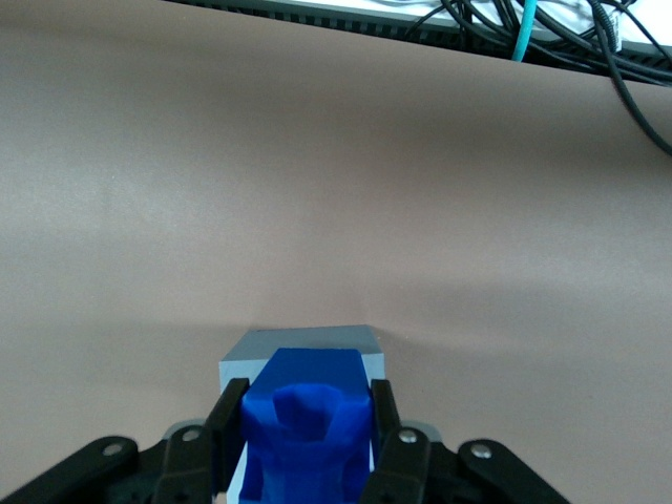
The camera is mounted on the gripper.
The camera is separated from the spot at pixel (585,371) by 0.307 m.
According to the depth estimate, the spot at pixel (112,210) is 0.288 m from the camera.
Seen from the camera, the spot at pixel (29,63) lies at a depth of 0.282 m.
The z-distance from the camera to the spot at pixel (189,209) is 0.291 m.
